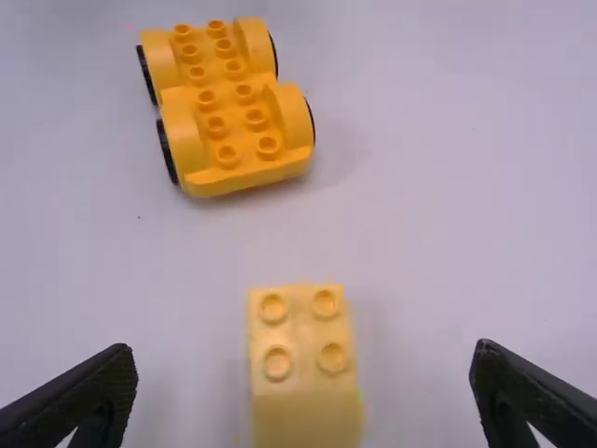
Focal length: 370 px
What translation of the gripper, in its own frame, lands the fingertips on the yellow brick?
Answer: 0mm right; 7mm down; 6mm forward
